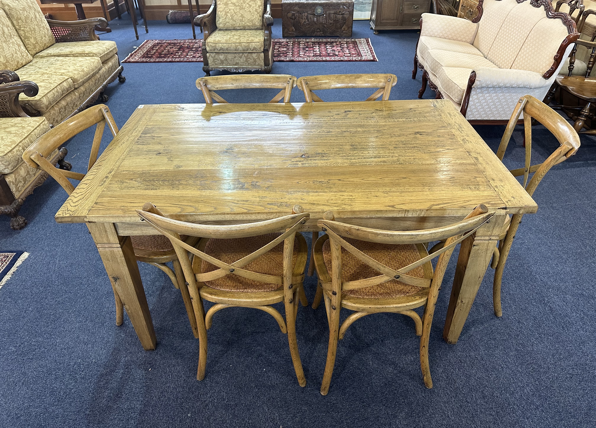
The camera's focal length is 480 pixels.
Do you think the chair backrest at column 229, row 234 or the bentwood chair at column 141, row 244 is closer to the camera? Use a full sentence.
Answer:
Between the chair backrest at column 229, row 234 and the bentwood chair at column 141, row 244, the one that comes first in depth is the chair backrest.
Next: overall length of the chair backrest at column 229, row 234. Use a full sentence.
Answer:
The maximum extent of the chair backrest at column 229, row 234 is roughly 0.40 metres.
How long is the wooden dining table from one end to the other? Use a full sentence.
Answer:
The longest visible dimension of the wooden dining table is 1.41 metres.
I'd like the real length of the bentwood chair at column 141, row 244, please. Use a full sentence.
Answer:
The longest measurement of the bentwood chair at column 141, row 244 is around 0.85 metres.
